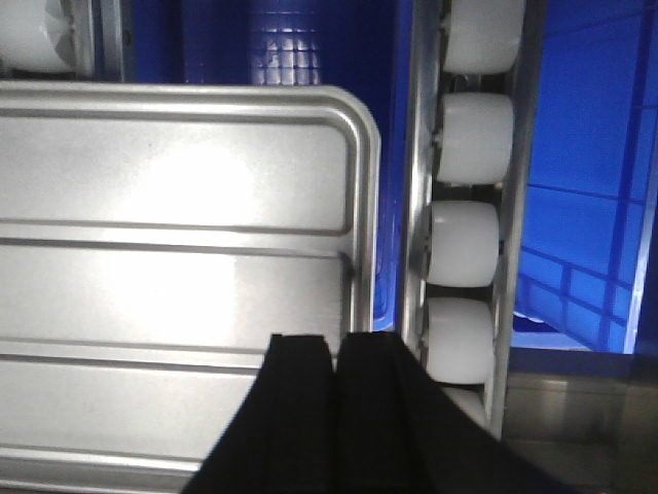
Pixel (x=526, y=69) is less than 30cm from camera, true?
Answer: Yes.
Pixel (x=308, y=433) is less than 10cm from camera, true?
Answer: Yes.
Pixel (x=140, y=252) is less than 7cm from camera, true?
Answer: No.
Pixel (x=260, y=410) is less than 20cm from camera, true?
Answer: Yes.
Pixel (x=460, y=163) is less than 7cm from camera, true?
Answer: No.
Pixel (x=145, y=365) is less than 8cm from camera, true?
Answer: No.
